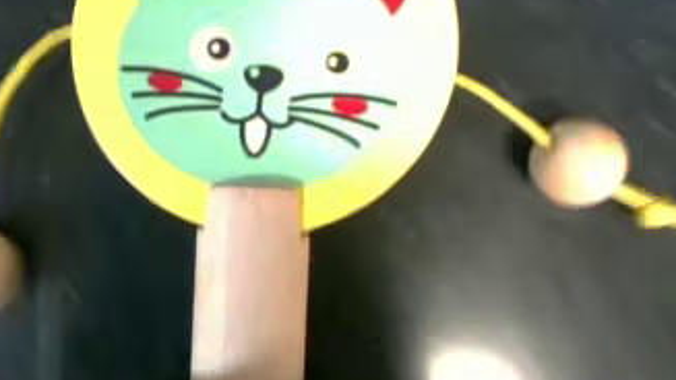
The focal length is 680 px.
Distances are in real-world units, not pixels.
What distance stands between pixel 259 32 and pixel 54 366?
2.24 inches

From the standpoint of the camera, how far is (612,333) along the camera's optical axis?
0.106m

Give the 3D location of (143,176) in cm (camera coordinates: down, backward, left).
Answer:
(-0.2, -8.8, 2.6)

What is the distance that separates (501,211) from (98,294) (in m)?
0.060

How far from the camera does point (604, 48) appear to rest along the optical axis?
103 millimetres

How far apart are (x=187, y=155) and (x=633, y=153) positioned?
0.065 metres

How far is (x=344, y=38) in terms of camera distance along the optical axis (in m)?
0.089

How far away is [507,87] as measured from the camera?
0.102m

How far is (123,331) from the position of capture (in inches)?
3.79

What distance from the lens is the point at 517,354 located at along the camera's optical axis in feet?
0.341

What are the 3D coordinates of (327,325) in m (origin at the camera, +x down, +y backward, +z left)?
(0.020, -0.100, 0.002)

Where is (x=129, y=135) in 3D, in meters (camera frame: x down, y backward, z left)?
(-0.007, -0.087, 0.028)

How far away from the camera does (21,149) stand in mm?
93

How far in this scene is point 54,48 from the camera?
93 mm

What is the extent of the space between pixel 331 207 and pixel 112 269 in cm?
3.3

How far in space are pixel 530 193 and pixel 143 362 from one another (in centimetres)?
6.2

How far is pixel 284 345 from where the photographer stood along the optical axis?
0.286 feet

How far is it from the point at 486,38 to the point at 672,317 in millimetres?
49
